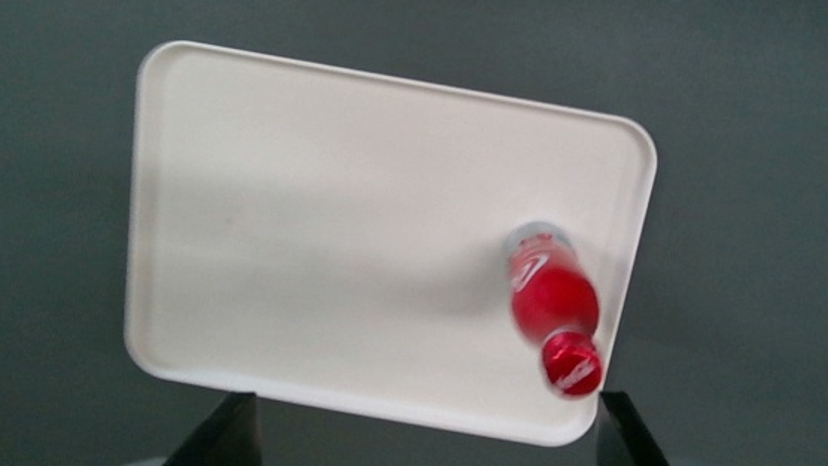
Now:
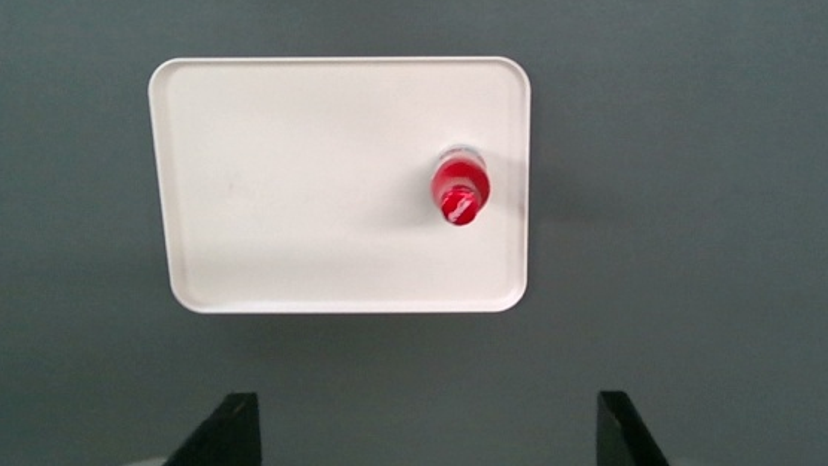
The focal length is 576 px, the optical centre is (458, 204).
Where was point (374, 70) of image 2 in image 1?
[450, 104]
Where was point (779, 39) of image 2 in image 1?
out of view
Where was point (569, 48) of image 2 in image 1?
[719, 122]
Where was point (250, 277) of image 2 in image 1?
[233, 342]
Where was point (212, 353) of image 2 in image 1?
[165, 428]
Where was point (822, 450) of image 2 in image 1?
out of view
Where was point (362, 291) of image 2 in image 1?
[376, 386]
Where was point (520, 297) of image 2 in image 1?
[581, 434]
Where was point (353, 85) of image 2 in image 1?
[418, 118]
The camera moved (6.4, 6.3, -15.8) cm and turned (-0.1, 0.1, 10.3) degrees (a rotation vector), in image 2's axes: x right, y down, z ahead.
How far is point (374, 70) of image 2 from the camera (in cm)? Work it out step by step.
Match in image 1: (450, 104)
Lens distortion: small
With the camera's turn undone = (450, 104) rotated by (0.1, -0.1, -10.3) degrees = (431, 106)
Parallax in x = 431 - 374 = 57 px
Pixels from centre = 431 - 458 = -27 px
Depth = (focal length * move right - pixels from centre * move ahead) / parallax = (576 * 6.4 - (-27) * (-15.8)) / 57 = (3686.4 - 426.6) / 57 = 3259.8 / 57 = 57.2 cm
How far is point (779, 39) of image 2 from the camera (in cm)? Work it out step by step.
Match in image 1: out of view, so can't triangulate
Estimated depth ~ 58.0 cm
